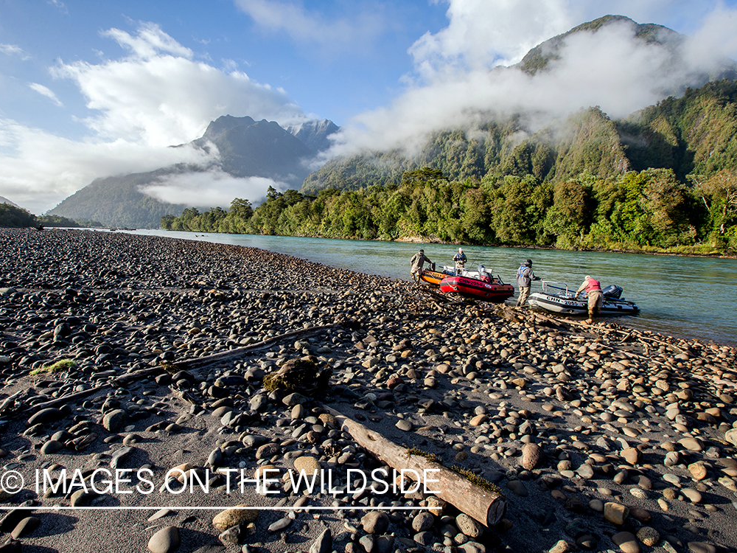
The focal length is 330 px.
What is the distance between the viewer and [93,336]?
7.37 m

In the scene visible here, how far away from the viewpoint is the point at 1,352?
614 cm

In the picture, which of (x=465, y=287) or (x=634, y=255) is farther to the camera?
(x=634, y=255)

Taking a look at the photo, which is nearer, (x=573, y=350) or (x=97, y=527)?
(x=97, y=527)

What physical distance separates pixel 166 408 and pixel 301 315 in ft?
19.1

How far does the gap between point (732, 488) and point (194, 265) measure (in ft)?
84.3

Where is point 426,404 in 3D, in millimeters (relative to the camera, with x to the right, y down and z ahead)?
(950, 2130, 5486)

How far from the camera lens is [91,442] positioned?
3.89 meters

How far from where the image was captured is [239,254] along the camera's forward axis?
3646 cm

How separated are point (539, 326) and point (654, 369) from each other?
178 inches

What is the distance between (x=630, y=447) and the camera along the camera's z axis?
15.8ft

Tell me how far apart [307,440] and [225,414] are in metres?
1.37

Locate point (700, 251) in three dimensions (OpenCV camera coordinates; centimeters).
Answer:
(5334, -390, 5478)

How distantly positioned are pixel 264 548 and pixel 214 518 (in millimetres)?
593

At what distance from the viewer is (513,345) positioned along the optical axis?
30.0ft

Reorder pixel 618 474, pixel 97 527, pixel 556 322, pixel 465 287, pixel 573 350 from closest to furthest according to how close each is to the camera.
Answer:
pixel 97 527 < pixel 618 474 < pixel 573 350 < pixel 556 322 < pixel 465 287

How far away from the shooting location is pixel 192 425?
4474mm

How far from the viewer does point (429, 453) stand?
4284 mm

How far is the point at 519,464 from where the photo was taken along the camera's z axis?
171 inches

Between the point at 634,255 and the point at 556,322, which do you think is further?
the point at 634,255

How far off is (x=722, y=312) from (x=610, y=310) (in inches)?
245

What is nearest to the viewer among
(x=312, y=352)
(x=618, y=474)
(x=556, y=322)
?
(x=618, y=474)

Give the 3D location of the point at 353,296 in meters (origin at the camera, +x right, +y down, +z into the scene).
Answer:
(-0.71, 0.90, 14.83)
